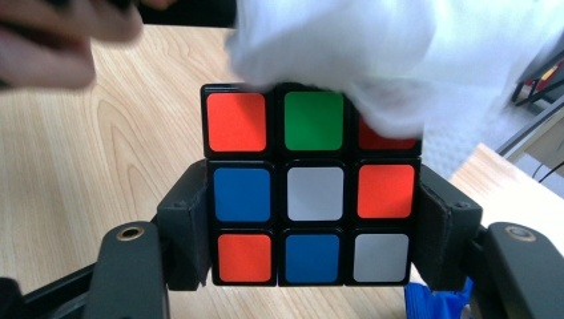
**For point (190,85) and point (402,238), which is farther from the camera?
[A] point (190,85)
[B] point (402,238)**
A

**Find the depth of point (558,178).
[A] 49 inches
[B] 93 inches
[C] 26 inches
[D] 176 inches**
A

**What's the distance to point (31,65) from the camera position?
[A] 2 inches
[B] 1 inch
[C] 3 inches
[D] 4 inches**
D

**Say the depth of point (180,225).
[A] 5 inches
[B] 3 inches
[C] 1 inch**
B

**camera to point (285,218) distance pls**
3 inches

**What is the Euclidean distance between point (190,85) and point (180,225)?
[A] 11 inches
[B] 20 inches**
A

